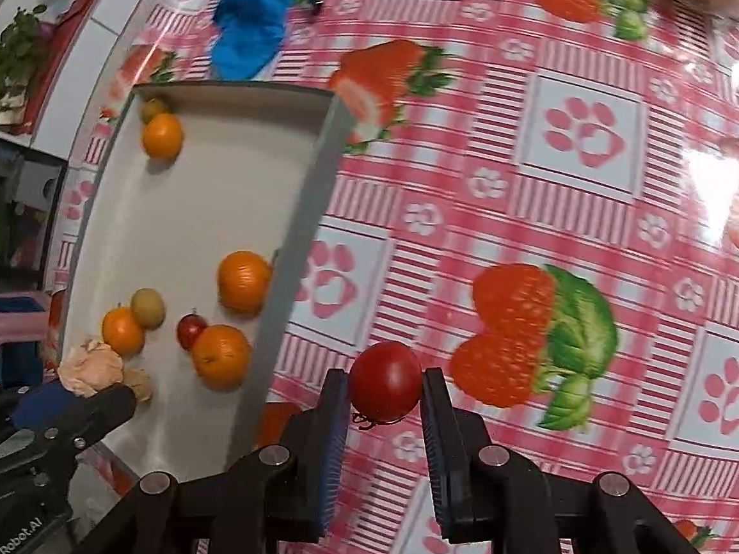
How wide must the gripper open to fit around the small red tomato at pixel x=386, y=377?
roughly 2.2 cm
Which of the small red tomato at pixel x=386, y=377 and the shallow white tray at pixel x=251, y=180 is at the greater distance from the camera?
the shallow white tray
